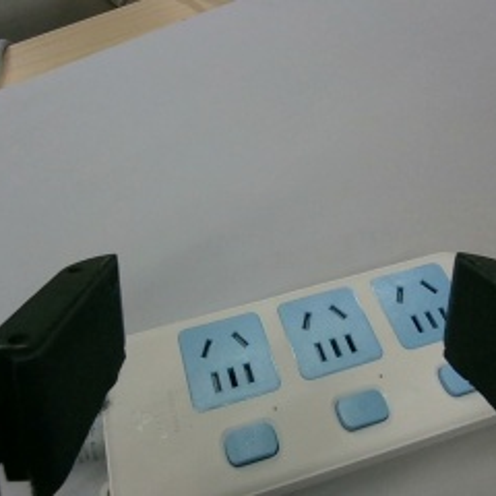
Taking its longest dimension, the small blue button at x=360, y=408 measures about 1.8 cm.
